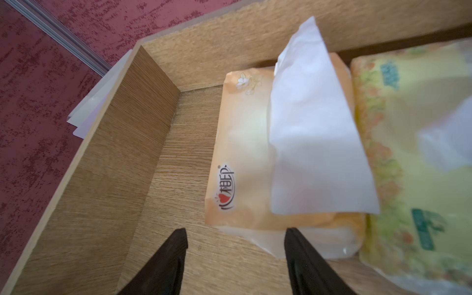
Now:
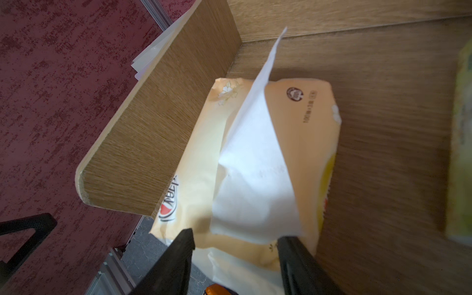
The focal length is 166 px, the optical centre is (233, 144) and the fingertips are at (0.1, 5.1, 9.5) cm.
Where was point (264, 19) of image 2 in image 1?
[195, 73]
